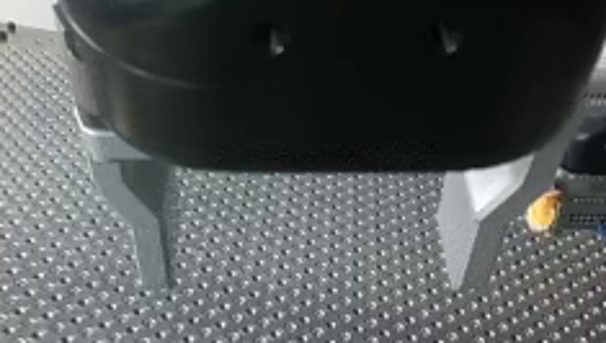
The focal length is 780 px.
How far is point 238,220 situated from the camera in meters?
0.67

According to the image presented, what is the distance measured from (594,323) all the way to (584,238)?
0.12 metres

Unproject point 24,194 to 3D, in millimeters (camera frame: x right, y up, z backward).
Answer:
(-235, -19, -650)

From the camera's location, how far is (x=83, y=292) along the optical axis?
560 mm

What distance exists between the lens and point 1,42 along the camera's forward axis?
89.6 cm

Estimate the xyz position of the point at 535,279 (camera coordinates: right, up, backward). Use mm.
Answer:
(194, -91, -665)

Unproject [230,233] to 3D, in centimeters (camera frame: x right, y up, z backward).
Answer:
(-6.0, -5.2, -65.2)

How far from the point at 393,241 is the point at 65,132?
33.0 cm

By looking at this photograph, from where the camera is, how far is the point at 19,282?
559mm

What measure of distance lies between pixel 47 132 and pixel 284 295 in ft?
1.00

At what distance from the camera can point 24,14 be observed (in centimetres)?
136.0

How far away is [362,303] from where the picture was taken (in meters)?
0.60

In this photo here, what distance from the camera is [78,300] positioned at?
55.3cm

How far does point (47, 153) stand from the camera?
71.1 cm

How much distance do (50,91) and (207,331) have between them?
1.269ft

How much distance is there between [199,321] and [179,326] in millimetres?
16

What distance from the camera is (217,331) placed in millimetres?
548

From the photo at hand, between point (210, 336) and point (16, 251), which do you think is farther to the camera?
point (16, 251)

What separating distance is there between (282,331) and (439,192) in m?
0.27

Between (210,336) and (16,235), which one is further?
(16,235)
